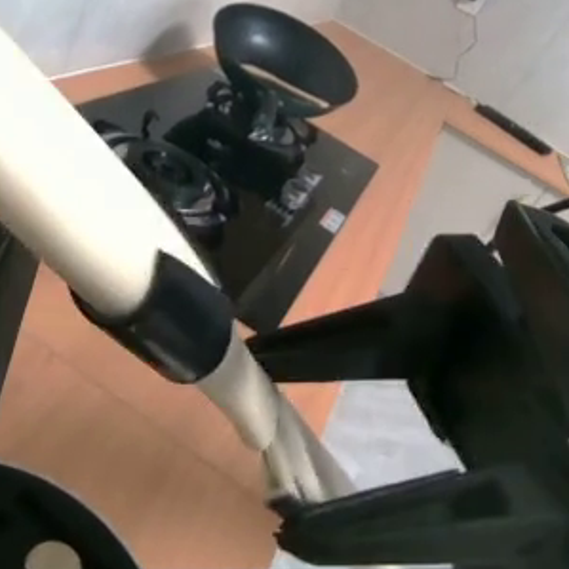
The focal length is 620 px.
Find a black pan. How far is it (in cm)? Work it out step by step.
Position in the image: (282, 61)
Edges: (213, 23), (352, 97)
Apparent span = √((352 − 213)² + (97 − 23)²) = 157 px
True span ≈ 28.5 cm
Distance from the camera = focal length × true span / apparent span = 620 × 28.5 / 157 = 112.5 cm
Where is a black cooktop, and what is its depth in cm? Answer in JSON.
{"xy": [246, 191], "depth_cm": 93.3}
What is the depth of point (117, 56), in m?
1.04
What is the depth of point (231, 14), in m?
1.07
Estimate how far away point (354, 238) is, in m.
0.99
